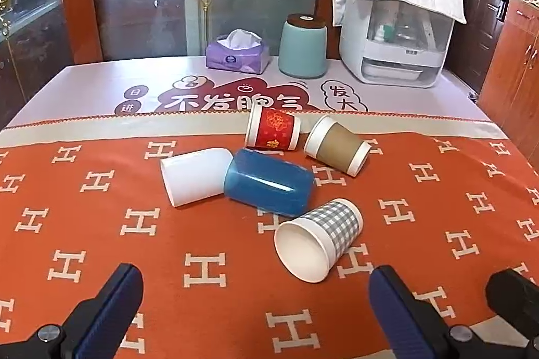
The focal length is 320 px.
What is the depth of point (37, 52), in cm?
80.1
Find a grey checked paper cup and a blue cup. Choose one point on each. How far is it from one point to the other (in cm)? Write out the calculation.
Grey checked paper cup: at (310, 242), depth: about 32.2 cm
Blue cup: at (275, 186), depth: about 38.5 cm
Gap across the image: about 6.6 cm
Depth gap = 38.5 - 32.2 = 6.3 cm
Straight-line distance = sqrt(gap across the image^2 + depth gap^2) = sqrt(6.6^2 + 6.3^2) = 9.1 cm
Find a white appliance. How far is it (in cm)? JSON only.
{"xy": [396, 12], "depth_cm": 61.4}
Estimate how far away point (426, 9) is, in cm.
59.2
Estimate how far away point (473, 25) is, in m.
2.467
